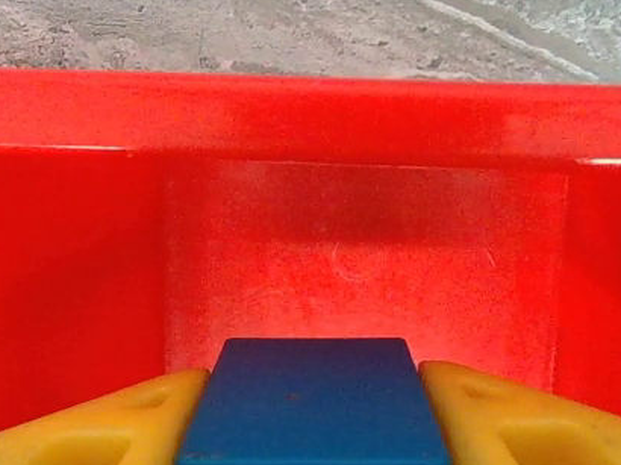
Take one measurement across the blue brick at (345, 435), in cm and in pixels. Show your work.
True size: about 3.1 cm
Edge pixels: (184, 435), (441, 435)
Size in the image = 441 - 184 = 257 px
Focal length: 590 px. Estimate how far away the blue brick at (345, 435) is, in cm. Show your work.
Depth = focal length * true size / size in the image = 590 * 3.1 / 257 = 7.1 cm
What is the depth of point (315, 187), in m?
0.142
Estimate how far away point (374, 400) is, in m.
0.079
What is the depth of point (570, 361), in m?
0.134
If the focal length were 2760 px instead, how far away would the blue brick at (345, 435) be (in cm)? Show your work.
Depth = focal length * true size / size in the image = 2760 * 3.1 / 257 = 33.3 cm
